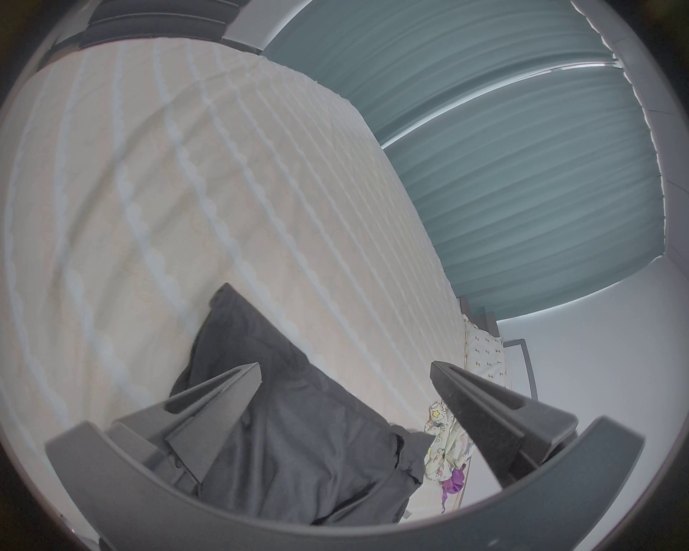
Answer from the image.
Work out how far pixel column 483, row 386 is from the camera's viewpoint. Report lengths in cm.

5.6

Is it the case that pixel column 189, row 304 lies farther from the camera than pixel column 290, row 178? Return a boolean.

false

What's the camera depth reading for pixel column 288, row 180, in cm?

28.0

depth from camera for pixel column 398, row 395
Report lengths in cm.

33.9

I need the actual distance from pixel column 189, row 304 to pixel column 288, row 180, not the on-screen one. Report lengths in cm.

23.7

